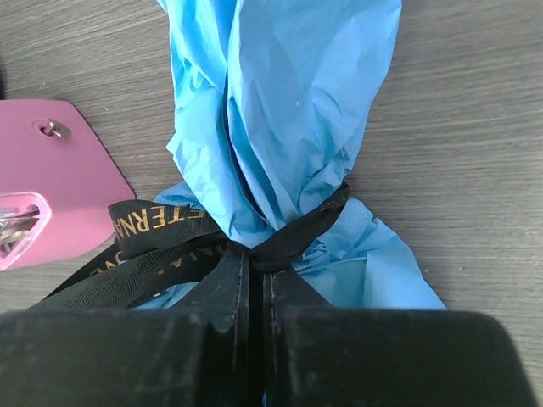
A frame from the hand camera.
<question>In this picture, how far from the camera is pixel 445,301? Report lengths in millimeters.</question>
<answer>Its depth is about 210 mm.</answer>
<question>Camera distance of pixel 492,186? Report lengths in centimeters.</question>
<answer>19.2 cm from the camera.</answer>
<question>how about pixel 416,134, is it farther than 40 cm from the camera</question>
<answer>No.</answer>
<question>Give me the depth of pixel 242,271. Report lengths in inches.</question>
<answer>Its depth is about 4.1 in.</answer>
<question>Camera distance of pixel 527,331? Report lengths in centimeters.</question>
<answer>It's 19.7 cm away.</answer>
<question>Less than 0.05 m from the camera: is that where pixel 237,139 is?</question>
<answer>No.</answer>
